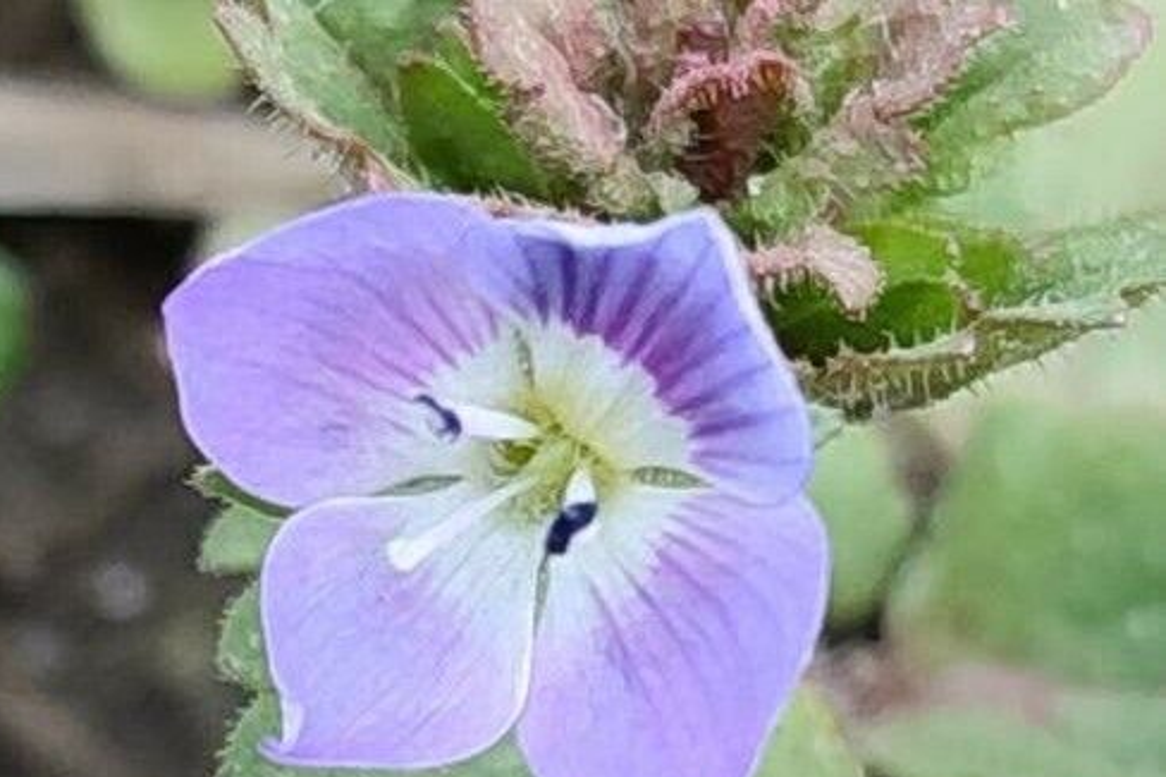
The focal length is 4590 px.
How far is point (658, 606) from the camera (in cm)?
7.2
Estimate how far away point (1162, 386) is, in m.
0.10
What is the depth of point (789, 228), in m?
0.07
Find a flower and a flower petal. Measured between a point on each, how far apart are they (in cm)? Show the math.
Flower: at (514, 496), depth ~ 7.5 cm
Flower petal: at (330, 347), depth ~ 7.1 cm
Offset in the image plane ~ 0.4 cm
Depth offset = 7.5 - 7.1 = 0.4 cm
Total distance = sqrt(offset in the image plane**2 + depth offset**2) = sqrt(0.4**2 + 0.4**2) = 0.6 cm
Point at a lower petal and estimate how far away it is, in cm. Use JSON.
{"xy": [672, 653], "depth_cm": 7.2}
